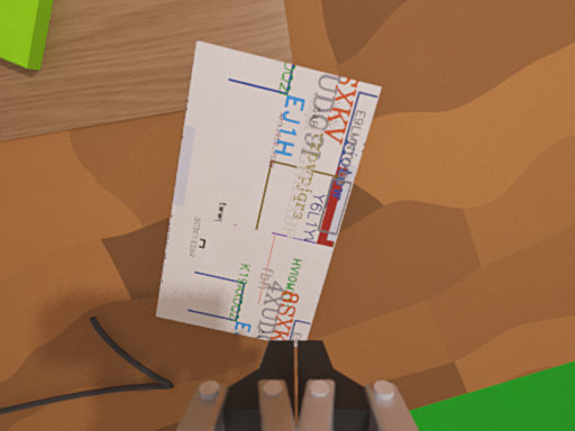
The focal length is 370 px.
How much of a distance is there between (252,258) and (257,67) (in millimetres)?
118

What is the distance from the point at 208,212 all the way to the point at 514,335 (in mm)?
248

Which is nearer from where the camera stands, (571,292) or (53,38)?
(53,38)

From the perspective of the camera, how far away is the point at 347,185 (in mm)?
230

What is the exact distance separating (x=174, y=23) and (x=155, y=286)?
0.595 feet

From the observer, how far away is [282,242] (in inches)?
9.53

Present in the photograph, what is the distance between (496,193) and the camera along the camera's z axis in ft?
0.828

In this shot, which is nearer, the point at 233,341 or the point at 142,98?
the point at 142,98

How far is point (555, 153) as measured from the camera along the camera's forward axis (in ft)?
0.798

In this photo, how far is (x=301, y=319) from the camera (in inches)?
10.19

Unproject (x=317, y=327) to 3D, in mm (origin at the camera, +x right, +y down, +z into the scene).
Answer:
(23, 86, 287)

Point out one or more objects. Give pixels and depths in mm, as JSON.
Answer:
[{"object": "block", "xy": [24, 30], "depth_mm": 214}, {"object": "box", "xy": [259, 192], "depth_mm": 232}]

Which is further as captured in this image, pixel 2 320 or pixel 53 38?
pixel 2 320

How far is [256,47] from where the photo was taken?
22.6 centimetres

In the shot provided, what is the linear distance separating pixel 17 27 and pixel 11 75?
0.114 ft

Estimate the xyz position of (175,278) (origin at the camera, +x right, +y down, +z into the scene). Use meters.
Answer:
(-0.076, 0.043, 0.252)

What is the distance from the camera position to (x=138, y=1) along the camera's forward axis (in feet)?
0.723

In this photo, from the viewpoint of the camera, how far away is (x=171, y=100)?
23.7cm
